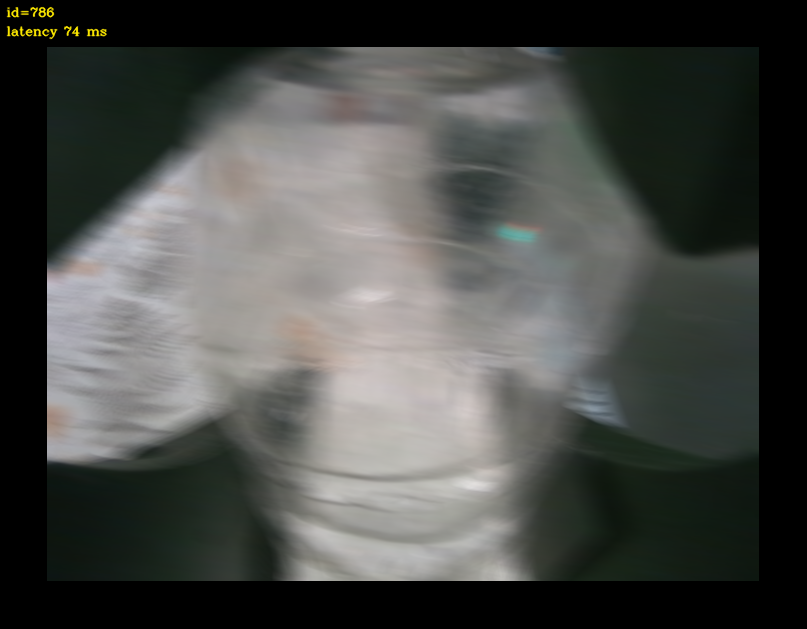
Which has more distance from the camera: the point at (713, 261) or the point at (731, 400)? The point at (713, 261)
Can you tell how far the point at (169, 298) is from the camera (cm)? 44.5 centimetres
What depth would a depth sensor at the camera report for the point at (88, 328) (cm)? 42.2 centimetres
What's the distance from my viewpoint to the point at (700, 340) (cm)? 44.7 centimetres
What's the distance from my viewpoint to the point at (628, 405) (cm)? 40.7 centimetres
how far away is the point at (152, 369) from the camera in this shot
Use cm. 40.1 centimetres
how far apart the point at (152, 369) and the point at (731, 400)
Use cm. 54.8 centimetres
